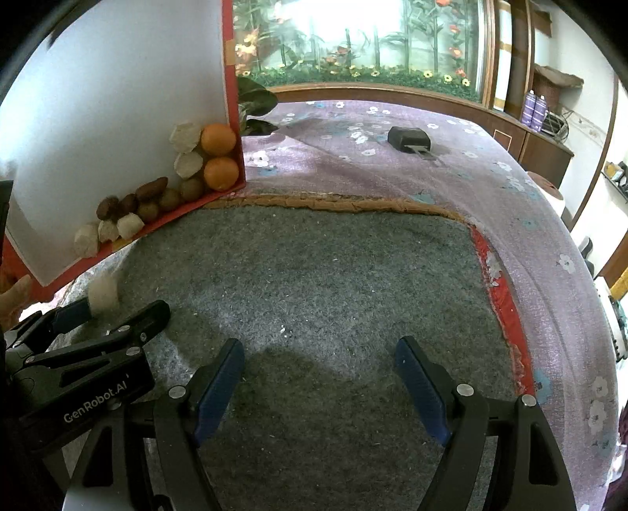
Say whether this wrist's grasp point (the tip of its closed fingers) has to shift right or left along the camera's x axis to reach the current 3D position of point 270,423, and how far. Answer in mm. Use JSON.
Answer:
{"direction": "left", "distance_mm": 23}

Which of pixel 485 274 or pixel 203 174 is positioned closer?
pixel 485 274

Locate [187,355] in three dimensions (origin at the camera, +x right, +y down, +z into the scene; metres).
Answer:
(-0.075, 0.044, 0.121)

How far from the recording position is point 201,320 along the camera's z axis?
0.135 m

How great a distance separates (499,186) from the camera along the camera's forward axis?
0.217 m

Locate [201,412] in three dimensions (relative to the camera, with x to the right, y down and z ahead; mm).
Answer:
(-36, 42, 62)

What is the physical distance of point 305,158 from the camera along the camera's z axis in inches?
9.21

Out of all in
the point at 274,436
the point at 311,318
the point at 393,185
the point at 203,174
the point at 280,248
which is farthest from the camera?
the point at 393,185

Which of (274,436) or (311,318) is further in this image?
(311,318)

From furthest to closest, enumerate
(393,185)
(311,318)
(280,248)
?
(393,185)
(280,248)
(311,318)

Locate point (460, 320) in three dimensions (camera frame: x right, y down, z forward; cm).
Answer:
(8.3, 2.3, 12.0)

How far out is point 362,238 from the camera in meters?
0.164

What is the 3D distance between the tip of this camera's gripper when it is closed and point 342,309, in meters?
0.024

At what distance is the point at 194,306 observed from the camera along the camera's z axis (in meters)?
0.141

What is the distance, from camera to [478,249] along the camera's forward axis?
0.142 meters

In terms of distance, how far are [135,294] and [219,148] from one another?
0.454 feet

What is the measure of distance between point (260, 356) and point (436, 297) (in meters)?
0.106

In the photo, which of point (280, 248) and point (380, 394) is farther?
point (280, 248)

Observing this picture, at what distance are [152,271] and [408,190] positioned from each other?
23.9cm

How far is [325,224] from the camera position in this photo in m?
0.175

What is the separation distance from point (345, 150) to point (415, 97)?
102.2cm

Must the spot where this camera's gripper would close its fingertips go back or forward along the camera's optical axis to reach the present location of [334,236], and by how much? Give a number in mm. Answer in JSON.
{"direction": "forward", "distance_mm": 38}

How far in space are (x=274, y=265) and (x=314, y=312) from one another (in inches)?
1.74

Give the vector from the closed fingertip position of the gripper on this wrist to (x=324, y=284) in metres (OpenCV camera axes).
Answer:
(0.003, -0.034, 0.016)

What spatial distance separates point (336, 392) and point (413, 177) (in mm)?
221

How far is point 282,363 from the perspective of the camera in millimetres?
118

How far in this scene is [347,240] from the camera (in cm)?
16.4
